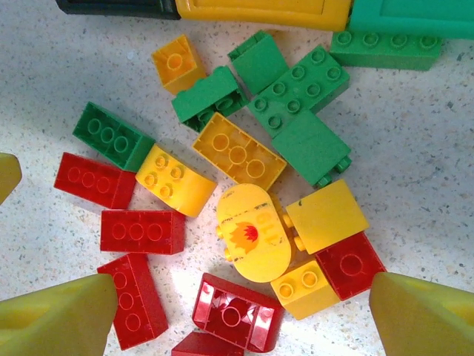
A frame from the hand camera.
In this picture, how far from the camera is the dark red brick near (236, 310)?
19.1 cm
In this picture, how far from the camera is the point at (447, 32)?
16.4 cm
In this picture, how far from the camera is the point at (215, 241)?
22.2 cm
